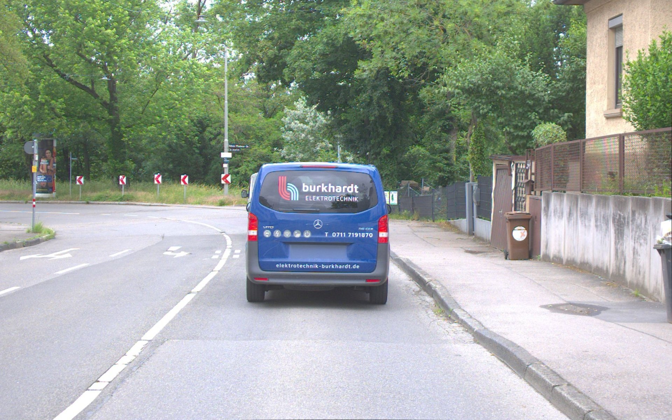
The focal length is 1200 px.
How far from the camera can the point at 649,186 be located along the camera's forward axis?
655 inches

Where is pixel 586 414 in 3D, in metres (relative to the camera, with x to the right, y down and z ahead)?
(1.61, 1.32, 7.62)

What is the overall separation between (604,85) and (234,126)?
160ft

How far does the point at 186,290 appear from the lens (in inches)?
684

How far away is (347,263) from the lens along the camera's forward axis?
1466cm

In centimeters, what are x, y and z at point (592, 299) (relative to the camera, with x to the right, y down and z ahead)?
(331, 120, 1537)

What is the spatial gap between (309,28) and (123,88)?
90.1 feet

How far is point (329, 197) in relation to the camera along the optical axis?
56.0 feet

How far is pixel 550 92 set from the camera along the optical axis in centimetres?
2793

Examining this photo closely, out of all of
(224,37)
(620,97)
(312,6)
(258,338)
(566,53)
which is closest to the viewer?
(258,338)

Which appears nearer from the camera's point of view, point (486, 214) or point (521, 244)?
point (521, 244)

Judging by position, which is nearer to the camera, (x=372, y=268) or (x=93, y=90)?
(x=372, y=268)

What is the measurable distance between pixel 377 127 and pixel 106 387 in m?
38.4

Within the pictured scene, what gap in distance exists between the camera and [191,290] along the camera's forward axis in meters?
17.2

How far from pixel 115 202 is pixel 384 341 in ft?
189

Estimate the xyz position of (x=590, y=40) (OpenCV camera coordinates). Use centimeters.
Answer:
(593, -379, 2769)

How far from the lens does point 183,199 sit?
66.4 meters

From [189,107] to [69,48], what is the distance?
865 centimetres

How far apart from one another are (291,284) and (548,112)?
48.4ft

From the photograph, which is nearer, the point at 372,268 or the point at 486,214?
the point at 372,268

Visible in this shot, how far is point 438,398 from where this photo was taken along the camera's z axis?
344 inches

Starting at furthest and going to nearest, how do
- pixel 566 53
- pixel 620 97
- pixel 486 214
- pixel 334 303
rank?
pixel 486 214 > pixel 566 53 > pixel 620 97 > pixel 334 303

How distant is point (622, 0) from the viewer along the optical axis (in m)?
22.2
